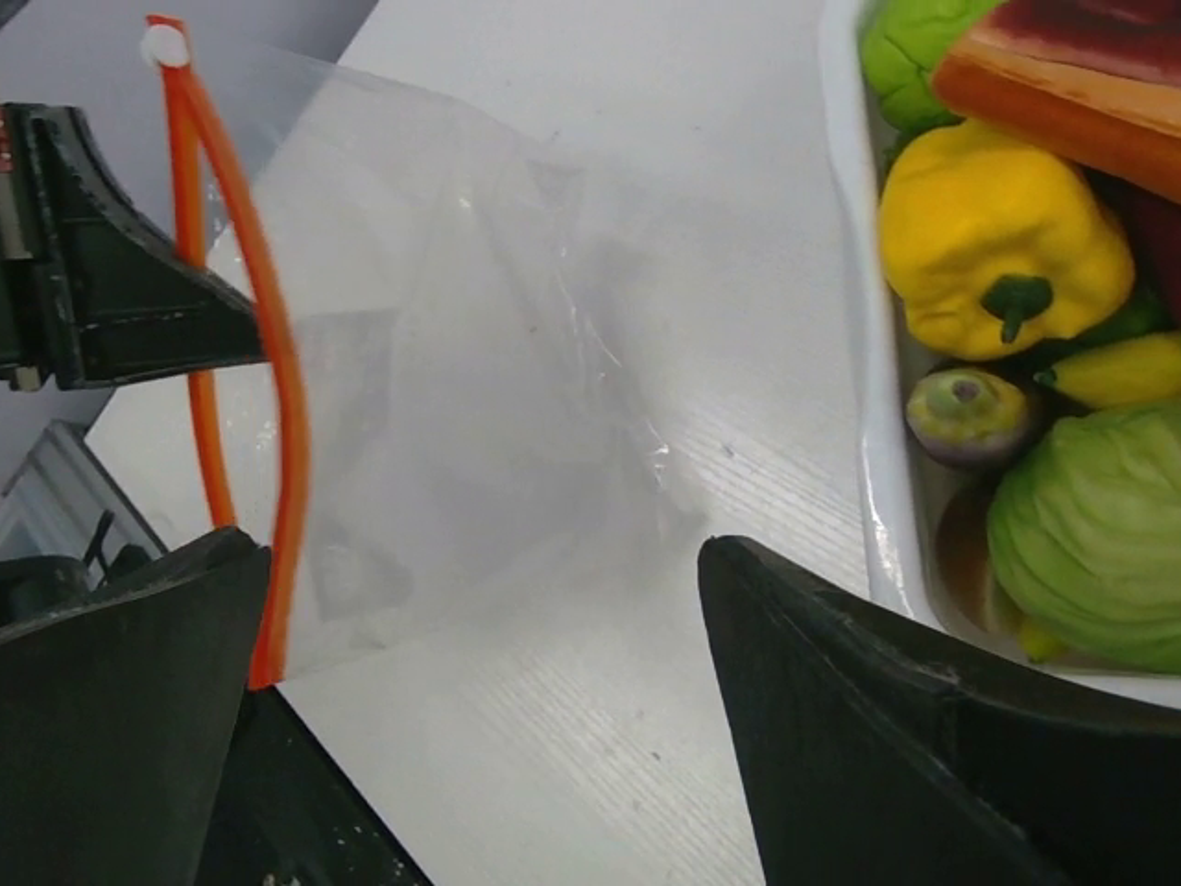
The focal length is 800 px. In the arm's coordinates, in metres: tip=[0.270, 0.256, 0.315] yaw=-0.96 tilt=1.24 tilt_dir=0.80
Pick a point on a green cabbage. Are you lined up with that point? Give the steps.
Green cabbage: at (1133, 558)
Where the gripper would land if lowered straight down: (770, 646)
Error right in the picture ≈ 0.132 m
Error up in the picture ≈ 0.014 m
Picture right, in the arm's axes = (cos(yaw), sin(yaw)) = (cos(-0.96), sin(-0.96)) = (0.574, -0.819)
Picture up, in the arm's axes = (-sin(yaw), cos(yaw)) = (0.819, 0.574)
Move = error right × picture right + error up × picture up = 0.132 × (0.574, -0.819) + 0.014 × (0.819, 0.574) = (0.087, -0.100) m
New position = tip + move = (0.270, 0.256) + (0.087, -0.100) = (0.357, 0.156) m
Distance to move = √(0.087² + (-0.100)²) = 0.133 m
Lined up (within 0.02 m)? 0.133 ≥ 0.02, so no
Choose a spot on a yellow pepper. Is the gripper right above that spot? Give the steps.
Yellow pepper: at (1008, 266)
Where the gripper would land if lowered straight down: (770, 646)
Error right in the picture ≈ 0.114 m
Error up in the picture ≈ 0.111 m
Picture right, in the arm's axes = (cos(yaw), sin(yaw)) = (cos(-0.96), sin(-0.96)) = (0.574, -0.819)
Picture up, in the arm's axes = (-sin(yaw), cos(yaw)) = (0.819, 0.574)
Move = error right × picture right + error up × picture up = 0.114 × (0.574, -0.819) + 0.111 × (0.819, 0.574) = (0.156, -0.030) m
New position = tip + move = (0.270, 0.256) + (0.156, -0.030) = (0.426, 0.226) m
Distance to move = √(0.156² + (-0.030)²) = 0.159 m
Lined up (within 0.02 m)? 0.159 ≥ 0.02, so no
